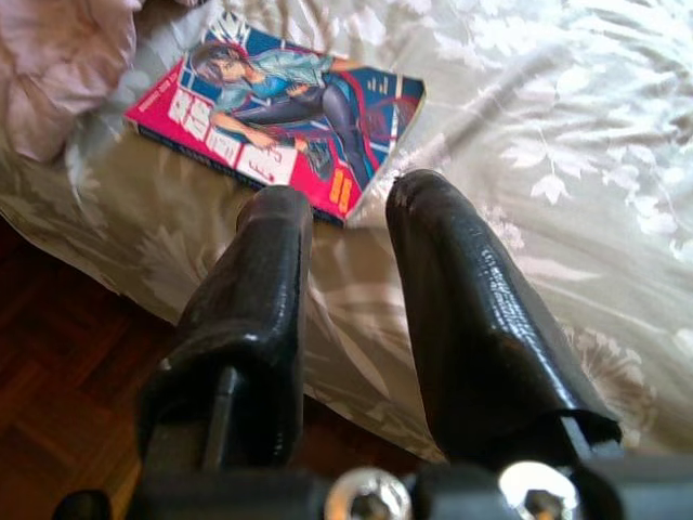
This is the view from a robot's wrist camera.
The distance from the camera to the surface at (x=224, y=226) is 13in.
The depth at the book at (x=275, y=108) is 14in.
The image puts the surface at (x=328, y=66) at a depth of 15in.
The distance between the lens and the surface at (x=457, y=254) is 3in.
Weighing the surface at (x=367, y=410) against the surface at (x=183, y=243) for camera distance, the nearer is the surface at (x=183, y=243).
The distance between the camera and the surface at (x=326, y=26) comes out to 17in.
